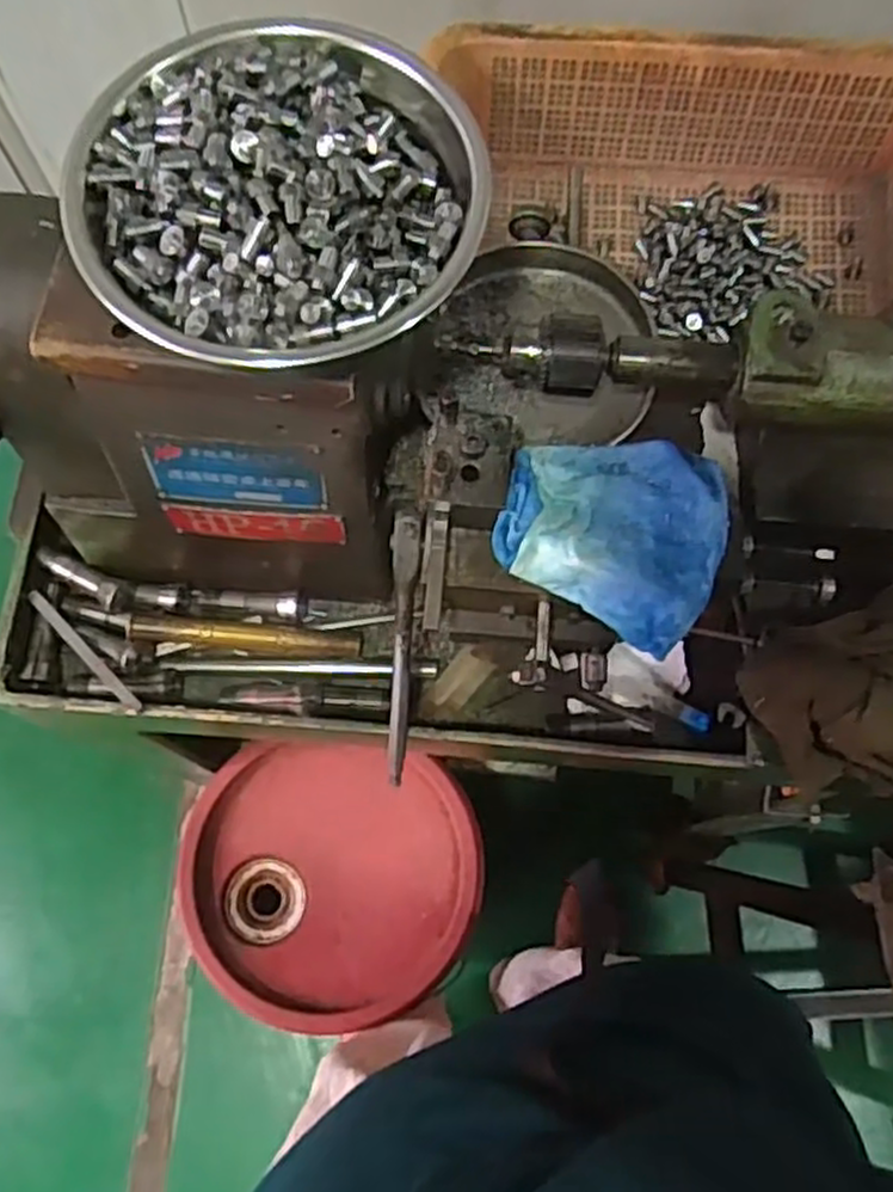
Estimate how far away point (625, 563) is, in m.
0.434
